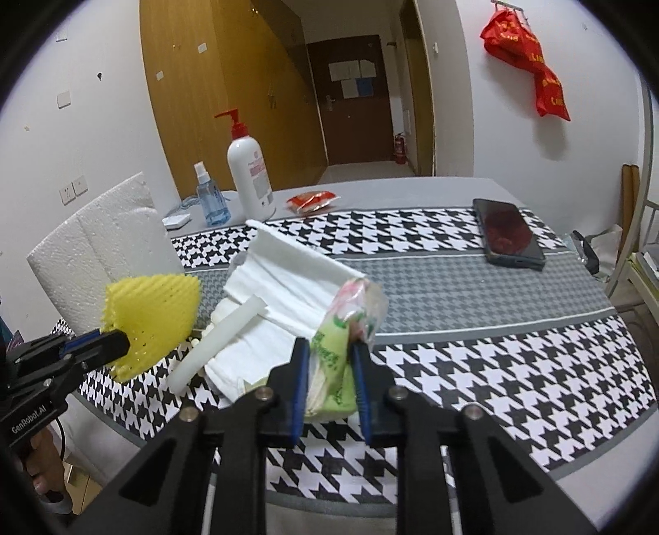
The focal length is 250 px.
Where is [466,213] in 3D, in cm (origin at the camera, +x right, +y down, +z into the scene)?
(20.3, -9.9, 32.9)

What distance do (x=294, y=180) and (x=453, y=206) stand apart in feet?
6.921

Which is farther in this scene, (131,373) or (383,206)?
(383,206)

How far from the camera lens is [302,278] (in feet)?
0.689

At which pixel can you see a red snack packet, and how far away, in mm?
[313, 200], 382 mm

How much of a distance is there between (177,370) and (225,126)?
4.841 feet

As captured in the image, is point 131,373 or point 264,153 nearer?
point 131,373

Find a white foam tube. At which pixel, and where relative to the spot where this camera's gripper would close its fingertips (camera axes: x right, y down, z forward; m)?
(218,342), offset (-0.087, 0.011, 0.048)

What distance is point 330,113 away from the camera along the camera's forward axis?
10.253ft

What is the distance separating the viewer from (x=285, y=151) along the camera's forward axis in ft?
6.516

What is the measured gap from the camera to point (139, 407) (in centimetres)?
15.8

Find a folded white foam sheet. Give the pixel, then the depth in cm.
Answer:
(288,284), 21.1 cm

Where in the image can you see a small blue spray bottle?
[210,198]

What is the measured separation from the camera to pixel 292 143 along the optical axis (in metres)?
2.131

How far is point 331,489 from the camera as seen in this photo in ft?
0.352

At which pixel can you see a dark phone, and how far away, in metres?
[509,235], 0.248 metres

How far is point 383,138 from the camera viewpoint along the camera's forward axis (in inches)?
128.60

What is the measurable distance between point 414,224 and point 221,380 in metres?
0.289

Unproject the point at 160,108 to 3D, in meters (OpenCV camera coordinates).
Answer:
(-1.103, -1.119, 1.074)

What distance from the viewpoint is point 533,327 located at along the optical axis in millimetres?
161

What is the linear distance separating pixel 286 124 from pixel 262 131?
22.20 inches

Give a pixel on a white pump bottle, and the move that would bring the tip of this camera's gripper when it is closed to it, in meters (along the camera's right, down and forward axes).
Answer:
(249, 173), offset (-0.125, -0.201, 0.222)
